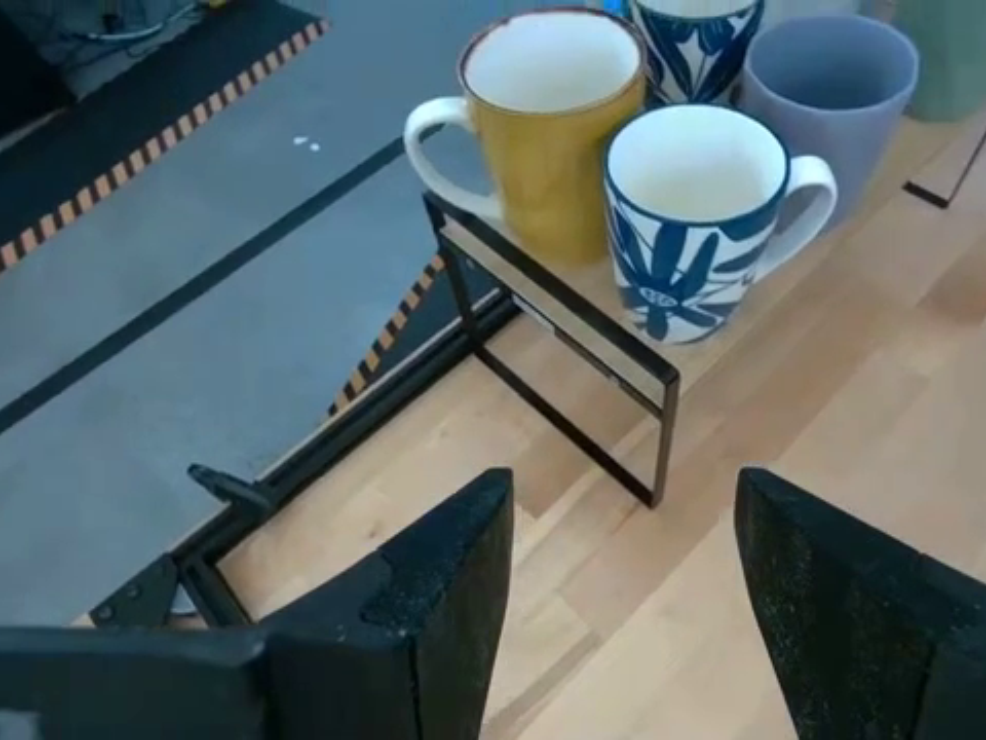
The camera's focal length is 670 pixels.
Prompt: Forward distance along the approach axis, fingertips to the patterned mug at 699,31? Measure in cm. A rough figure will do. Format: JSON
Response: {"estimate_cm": 36}

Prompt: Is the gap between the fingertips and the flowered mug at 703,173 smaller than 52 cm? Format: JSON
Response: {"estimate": true}

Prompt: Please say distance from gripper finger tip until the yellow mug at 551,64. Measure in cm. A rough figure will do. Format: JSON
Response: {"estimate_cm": 30}

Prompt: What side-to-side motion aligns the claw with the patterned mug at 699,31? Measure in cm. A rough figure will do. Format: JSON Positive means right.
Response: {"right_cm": 7}

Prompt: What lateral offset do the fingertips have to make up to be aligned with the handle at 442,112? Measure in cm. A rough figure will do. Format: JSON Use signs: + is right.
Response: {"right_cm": -7}

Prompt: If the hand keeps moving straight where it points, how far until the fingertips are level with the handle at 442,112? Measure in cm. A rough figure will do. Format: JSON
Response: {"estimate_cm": 28}

